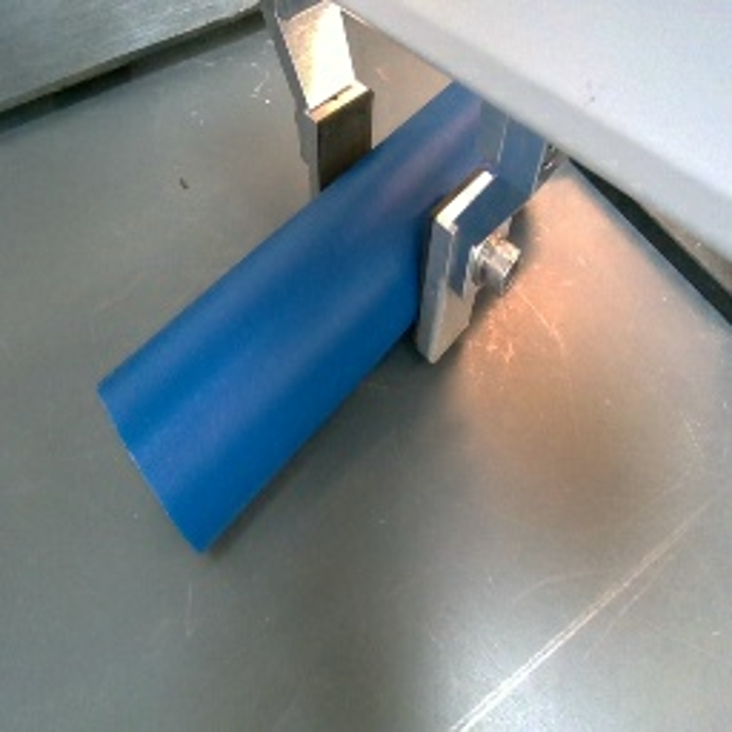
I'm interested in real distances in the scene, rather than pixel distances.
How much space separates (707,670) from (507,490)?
5.3 centimetres

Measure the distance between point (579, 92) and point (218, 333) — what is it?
9.0 cm

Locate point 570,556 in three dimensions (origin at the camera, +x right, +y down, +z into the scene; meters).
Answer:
(0.056, 0.037, 0.117)

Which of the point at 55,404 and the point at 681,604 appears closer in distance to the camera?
the point at 681,604

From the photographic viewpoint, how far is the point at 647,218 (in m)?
0.162

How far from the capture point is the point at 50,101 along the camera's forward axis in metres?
0.217

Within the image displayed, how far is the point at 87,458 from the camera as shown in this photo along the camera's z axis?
13.4 cm

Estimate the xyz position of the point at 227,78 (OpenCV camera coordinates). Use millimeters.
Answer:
(-64, -108, 220)

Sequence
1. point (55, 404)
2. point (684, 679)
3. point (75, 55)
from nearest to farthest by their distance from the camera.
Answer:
point (684, 679)
point (55, 404)
point (75, 55)

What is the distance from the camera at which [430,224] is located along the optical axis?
0.427 feet

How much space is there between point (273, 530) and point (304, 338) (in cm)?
4.0

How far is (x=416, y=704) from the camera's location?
10.4 centimetres

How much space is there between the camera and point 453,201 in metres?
0.125

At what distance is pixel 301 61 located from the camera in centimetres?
13.8

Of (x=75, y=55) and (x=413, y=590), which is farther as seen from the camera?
(x=75, y=55)

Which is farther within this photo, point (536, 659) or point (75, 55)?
point (75, 55)

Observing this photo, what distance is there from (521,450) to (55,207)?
7.63 inches

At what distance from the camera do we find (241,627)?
0.370 ft

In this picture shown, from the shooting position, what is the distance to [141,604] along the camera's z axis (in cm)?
11.6

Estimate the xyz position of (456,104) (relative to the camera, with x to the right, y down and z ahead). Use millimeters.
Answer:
(35, -71, 160)

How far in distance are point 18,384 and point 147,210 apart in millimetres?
68

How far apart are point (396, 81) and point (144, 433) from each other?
17.2 cm

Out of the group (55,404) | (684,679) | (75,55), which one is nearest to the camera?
(684,679)
